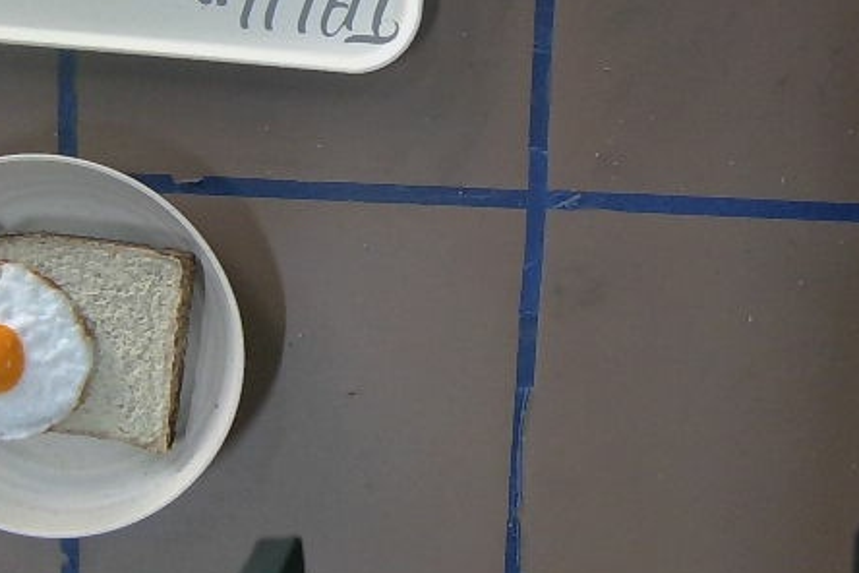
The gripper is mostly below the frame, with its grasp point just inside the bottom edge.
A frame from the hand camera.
end effector tip to the bread distance: 14.1 inches
